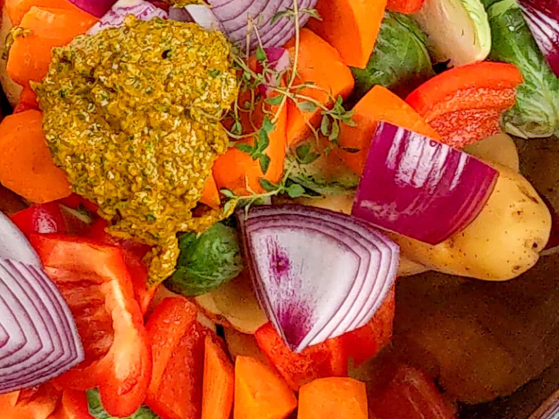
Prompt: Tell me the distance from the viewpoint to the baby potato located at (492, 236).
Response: About 368 millimetres

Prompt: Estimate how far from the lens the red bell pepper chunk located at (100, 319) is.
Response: About 356 millimetres

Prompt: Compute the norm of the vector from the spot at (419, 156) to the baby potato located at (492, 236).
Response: About 35 millimetres

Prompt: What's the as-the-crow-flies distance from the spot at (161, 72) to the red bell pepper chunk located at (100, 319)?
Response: About 71 millimetres

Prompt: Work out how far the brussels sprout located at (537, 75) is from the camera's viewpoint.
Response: About 379 millimetres

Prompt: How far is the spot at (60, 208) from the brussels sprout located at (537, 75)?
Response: About 141 millimetres

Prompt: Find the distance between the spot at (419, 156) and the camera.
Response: About 354 millimetres

